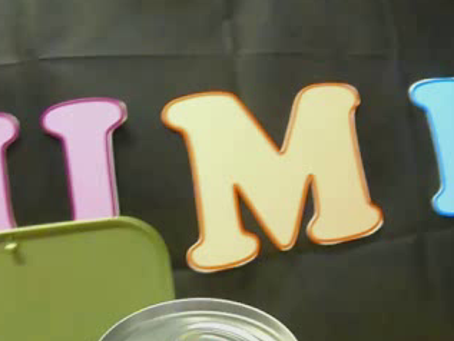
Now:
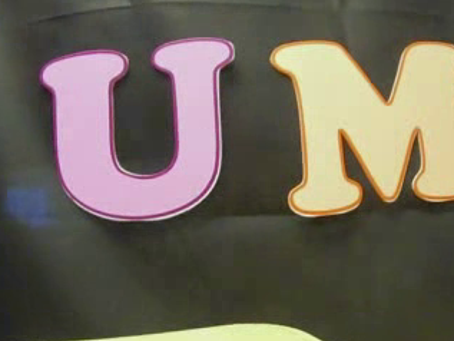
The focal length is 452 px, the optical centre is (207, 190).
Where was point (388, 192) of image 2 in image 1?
[284, 241]
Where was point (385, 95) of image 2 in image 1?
[279, 144]
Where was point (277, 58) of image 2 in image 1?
[168, 113]
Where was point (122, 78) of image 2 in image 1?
[13, 143]
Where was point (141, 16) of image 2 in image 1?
[28, 74]
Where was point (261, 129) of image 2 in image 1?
[156, 189]
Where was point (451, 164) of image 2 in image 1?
[345, 206]
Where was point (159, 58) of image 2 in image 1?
[49, 120]
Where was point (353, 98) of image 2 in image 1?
[246, 150]
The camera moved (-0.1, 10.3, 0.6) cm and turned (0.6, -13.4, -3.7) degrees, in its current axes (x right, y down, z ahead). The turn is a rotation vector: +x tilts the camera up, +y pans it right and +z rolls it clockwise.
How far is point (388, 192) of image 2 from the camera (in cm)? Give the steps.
Match in image 1: (284, 241)
Lens distortion: too large to triangulate
Depth by eye ≈ 63.9 cm
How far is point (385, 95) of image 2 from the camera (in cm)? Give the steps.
Match in image 1: (279, 144)
Lens distortion: too large to triangulate
Depth by eye ≈ 64.7 cm
